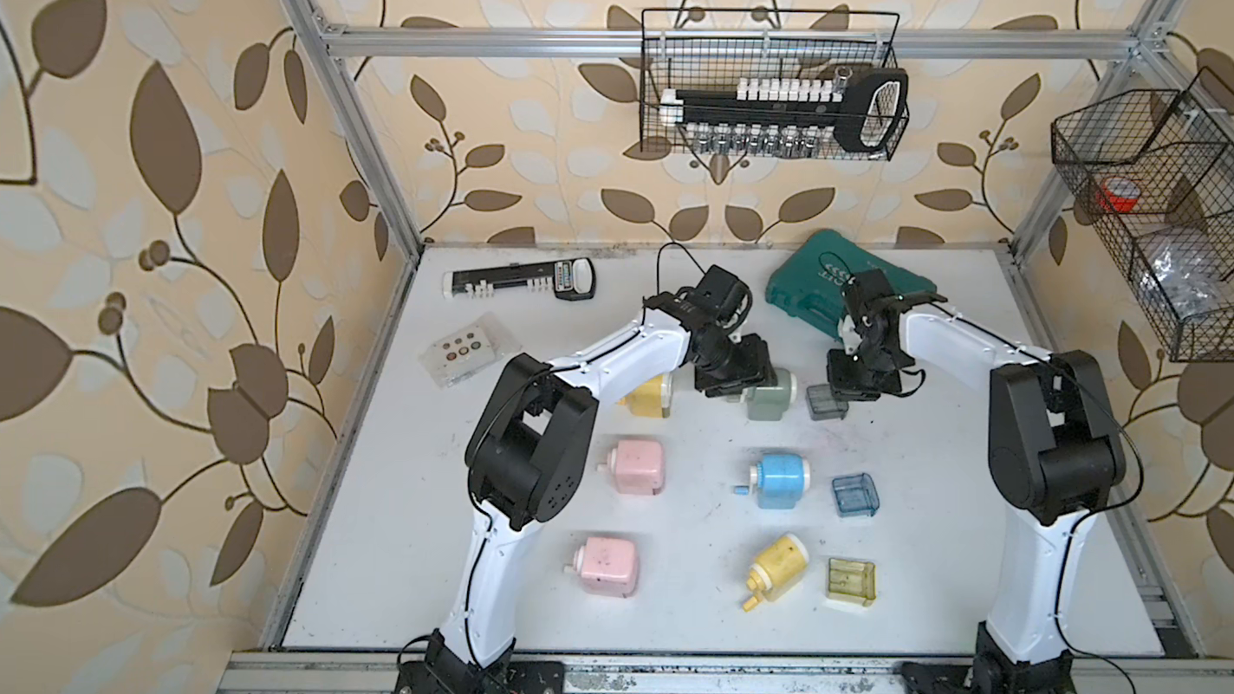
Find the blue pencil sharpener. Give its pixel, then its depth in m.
(776, 480), 0.850 m
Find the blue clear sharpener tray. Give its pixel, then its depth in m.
(856, 496), 0.920 m
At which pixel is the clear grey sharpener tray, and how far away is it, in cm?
(823, 408), 100.0 cm
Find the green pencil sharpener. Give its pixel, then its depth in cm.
(766, 404), 95.6 cm
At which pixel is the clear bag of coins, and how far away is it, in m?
(485, 340), 1.058 m
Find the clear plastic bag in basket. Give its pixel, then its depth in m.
(1183, 274), 0.712 m
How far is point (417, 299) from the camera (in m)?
1.172
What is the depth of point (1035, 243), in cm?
121.7
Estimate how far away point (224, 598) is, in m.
0.767
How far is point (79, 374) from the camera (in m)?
0.580
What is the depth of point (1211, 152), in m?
0.782
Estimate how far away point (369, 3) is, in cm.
90.4
